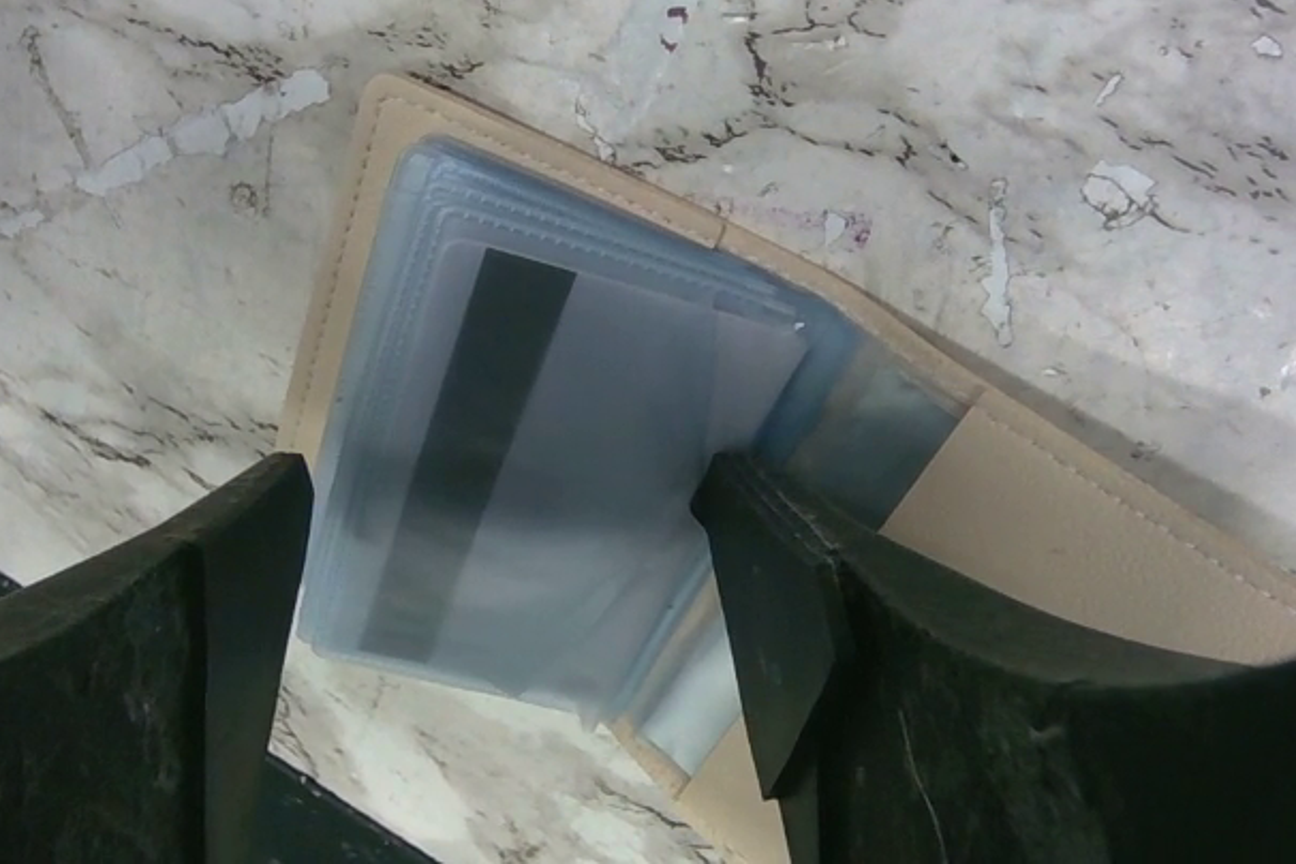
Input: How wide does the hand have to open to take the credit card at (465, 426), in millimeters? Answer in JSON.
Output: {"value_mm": 12}
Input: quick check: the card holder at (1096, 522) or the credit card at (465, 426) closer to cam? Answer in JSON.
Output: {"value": "card holder"}
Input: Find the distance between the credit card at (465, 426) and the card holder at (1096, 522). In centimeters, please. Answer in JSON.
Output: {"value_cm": 8.8}
